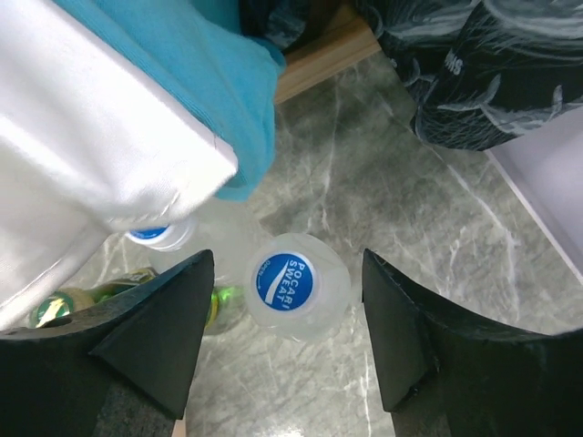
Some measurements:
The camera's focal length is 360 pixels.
From the camera, how far is the surface at 323,38?
=> 36.8 centimetres
How far does the surface at 367,137 lie from the point of view of this shot?
=> 38.5 centimetres
Please tell me the depth of the surface at 260,266 as seen from the camera.
=> 15.6 centimetres
The surface at 255,308 nearer to the lens than the surface at 25,306?
=> No
Can you tell how far the surface at 177,359 is from the camera?
=> 10.7 centimetres
Could you estimate how far the surface at 435,41 is from the camera?
=> 28.5 centimetres
Work out how far the surface at 435,41 is from the surface at 177,359.
=> 29.4 centimetres
Judging from the image, how far is the surface at 323,38 from the surface at 255,308?
=> 31.2 centimetres
